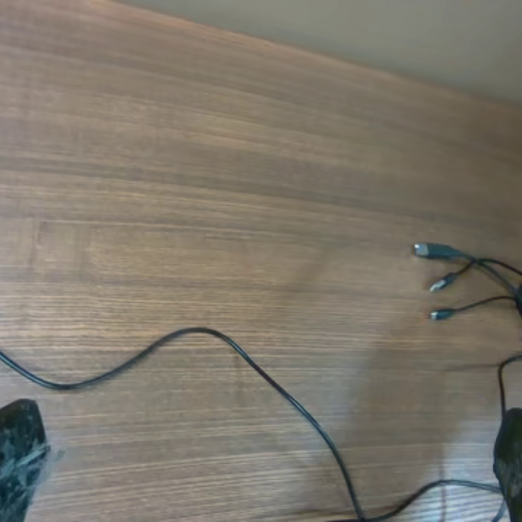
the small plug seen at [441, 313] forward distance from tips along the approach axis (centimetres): 33.5
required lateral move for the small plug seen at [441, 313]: right
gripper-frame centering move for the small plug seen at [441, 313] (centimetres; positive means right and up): (16.7, -18.5)
